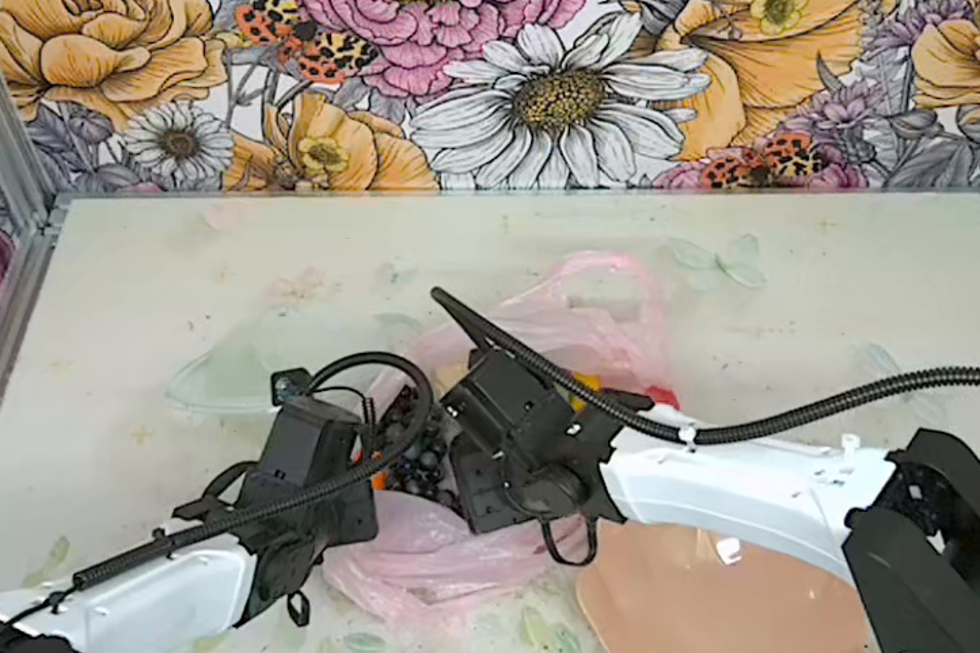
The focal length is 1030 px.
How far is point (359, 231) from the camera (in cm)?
121.1
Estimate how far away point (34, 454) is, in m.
1.022
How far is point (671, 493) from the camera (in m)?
0.630
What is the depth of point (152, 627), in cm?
56.3
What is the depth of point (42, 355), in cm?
111.2
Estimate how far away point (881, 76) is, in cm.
115.7
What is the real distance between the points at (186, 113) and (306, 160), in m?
0.147
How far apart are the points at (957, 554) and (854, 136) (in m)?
0.770
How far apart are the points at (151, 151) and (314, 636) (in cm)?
62.5
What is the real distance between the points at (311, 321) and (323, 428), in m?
0.423
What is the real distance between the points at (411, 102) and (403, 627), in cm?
58.5
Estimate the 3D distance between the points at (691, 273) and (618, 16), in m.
0.298
